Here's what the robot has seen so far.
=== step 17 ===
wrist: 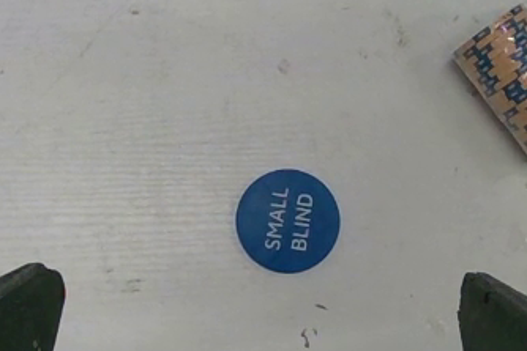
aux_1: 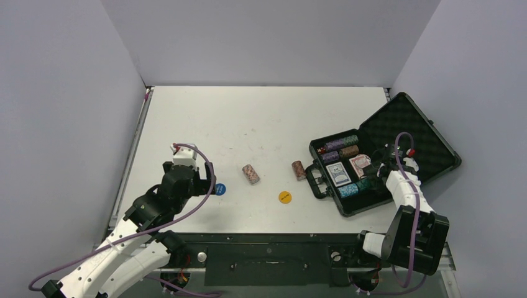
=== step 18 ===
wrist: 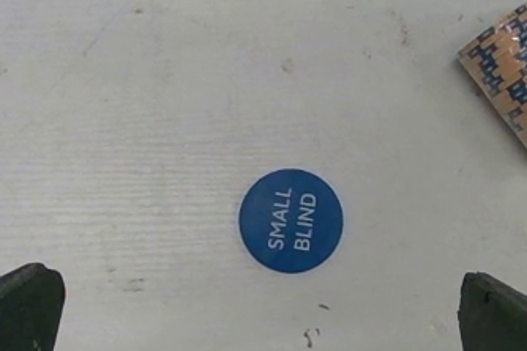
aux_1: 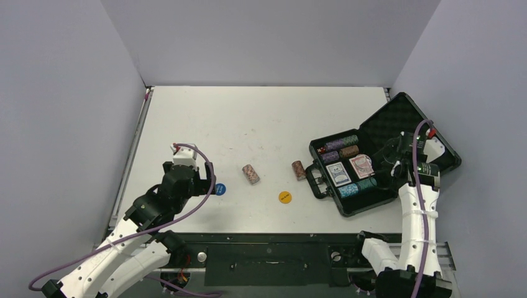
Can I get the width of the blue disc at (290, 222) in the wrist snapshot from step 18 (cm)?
4.9
